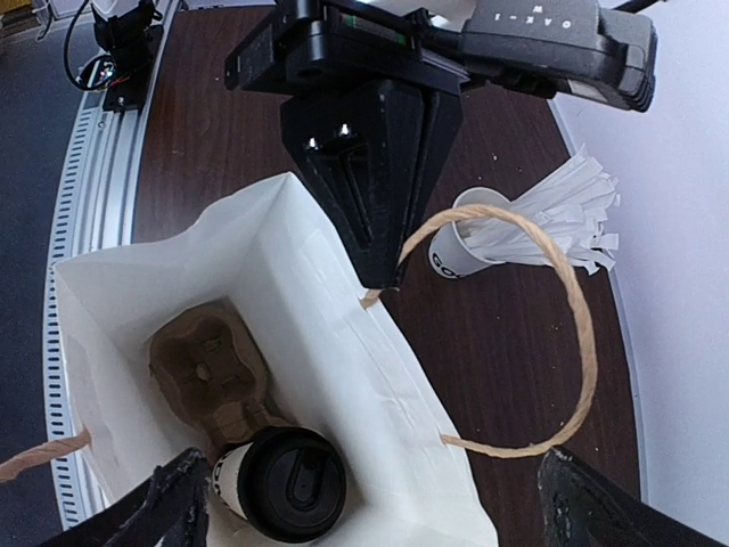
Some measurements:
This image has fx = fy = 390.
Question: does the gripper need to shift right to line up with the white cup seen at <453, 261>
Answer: Yes.

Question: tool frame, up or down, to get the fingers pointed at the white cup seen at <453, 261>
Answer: Down.

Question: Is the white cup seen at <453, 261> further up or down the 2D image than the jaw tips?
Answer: Up.

